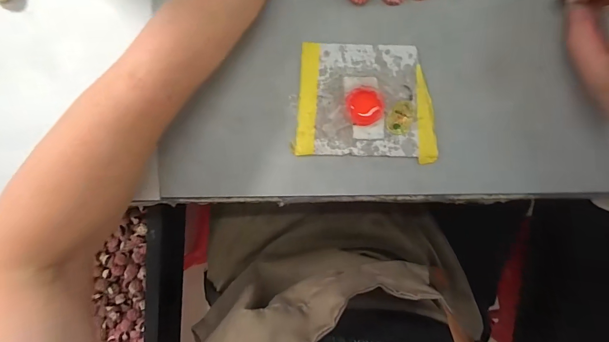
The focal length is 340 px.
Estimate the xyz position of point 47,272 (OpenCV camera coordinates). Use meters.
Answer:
(-0.160, 0.063, 0.213)

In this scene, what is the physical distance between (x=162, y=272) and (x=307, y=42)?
0.400 m

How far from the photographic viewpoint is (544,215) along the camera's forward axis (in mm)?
527

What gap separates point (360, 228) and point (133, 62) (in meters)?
0.318

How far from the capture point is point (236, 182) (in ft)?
0.961

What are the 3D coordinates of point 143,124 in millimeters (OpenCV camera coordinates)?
(-108, -31, 229)

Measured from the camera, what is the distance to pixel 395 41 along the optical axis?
27.8cm

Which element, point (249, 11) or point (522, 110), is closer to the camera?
point (249, 11)

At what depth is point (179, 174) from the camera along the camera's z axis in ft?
0.953

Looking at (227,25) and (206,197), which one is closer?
(227,25)

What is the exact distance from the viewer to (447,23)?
0.275 meters

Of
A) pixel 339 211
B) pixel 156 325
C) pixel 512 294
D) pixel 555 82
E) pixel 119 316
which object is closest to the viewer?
pixel 555 82

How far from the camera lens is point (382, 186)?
0.949ft

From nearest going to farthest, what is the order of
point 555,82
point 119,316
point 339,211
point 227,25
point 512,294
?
point 227,25
point 555,82
point 339,211
point 119,316
point 512,294

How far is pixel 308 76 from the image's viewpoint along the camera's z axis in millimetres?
277

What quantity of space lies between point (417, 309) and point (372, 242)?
0.121m

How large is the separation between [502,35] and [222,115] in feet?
0.775

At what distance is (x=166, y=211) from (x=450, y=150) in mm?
390

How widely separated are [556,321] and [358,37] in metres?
0.531

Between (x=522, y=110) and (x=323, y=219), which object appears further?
(x=323, y=219)

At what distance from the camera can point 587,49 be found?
253 mm

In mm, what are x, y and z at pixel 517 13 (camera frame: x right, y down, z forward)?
(170, -126, 272)

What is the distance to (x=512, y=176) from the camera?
291mm
